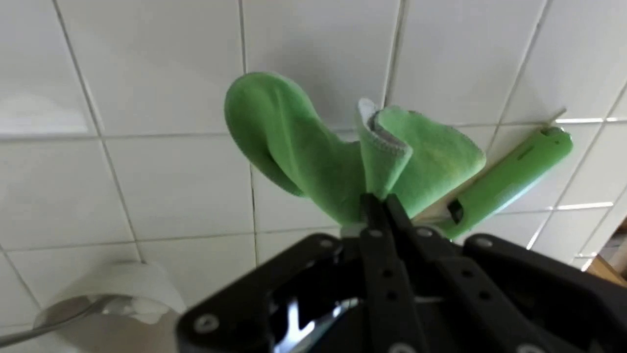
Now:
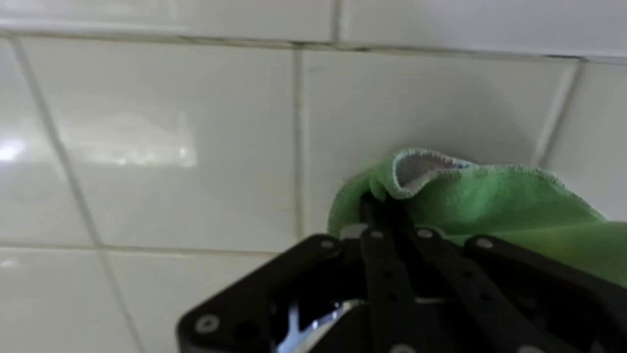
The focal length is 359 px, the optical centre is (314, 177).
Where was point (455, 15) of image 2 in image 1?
out of view
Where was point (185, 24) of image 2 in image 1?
out of view
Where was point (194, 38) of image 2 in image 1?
out of view
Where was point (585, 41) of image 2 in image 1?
out of view
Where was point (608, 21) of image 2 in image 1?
out of view
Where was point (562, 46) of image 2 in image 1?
out of view
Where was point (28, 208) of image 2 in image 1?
out of view
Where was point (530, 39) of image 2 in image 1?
out of view
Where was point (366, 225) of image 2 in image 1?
on the gripper
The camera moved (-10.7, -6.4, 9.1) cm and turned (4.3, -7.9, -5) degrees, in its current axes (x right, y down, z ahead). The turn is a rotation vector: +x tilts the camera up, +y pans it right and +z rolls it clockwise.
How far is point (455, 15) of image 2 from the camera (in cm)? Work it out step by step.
In image 1: out of view, so can't triangulate
Estimated depth ≈ 13.4 cm
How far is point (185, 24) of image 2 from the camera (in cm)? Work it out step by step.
In image 1: out of view, so can't triangulate
Estimated depth ≈ 13.7 cm
